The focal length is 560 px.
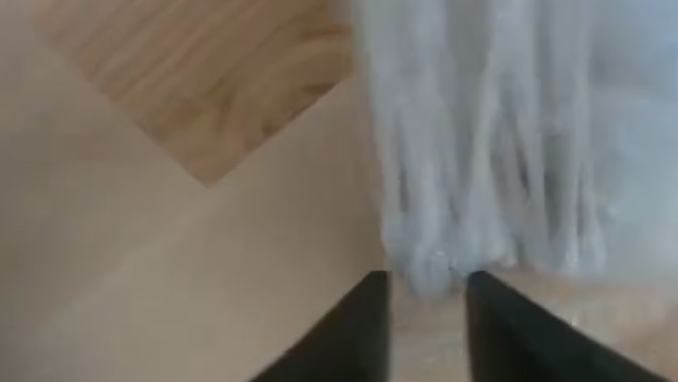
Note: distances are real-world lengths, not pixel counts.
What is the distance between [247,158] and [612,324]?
0.303 ft

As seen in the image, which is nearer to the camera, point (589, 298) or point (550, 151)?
point (550, 151)

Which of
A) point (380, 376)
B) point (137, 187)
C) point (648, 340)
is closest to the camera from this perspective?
point (380, 376)

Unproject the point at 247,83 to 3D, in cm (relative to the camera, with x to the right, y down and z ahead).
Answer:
(-1.5, -1.8, 9.3)

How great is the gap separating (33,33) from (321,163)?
0.159ft

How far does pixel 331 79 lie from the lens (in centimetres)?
9.4

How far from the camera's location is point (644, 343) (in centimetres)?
12.9

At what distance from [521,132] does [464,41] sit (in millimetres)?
19

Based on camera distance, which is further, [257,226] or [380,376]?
[257,226]

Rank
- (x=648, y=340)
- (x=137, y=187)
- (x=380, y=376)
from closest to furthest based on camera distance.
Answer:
(x=380, y=376)
(x=137, y=187)
(x=648, y=340)

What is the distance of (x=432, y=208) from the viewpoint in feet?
0.325

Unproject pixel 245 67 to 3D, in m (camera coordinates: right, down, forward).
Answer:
(-0.015, -0.020, 0.092)

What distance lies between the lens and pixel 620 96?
0.308 ft

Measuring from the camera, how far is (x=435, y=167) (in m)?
0.096

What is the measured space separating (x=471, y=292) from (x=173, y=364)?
6.4 cm

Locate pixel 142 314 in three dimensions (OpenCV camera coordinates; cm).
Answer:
(-3.8, 2.4, 11.1)

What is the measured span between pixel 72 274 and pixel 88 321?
1.1 centimetres

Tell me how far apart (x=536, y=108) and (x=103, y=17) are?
7.1 centimetres

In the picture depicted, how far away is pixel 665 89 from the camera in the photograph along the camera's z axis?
0.309 feet

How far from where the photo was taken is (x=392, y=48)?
88 millimetres

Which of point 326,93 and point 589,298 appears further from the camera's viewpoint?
point 589,298

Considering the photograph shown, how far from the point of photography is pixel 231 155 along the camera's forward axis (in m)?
0.098

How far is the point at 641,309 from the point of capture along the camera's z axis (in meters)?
0.124
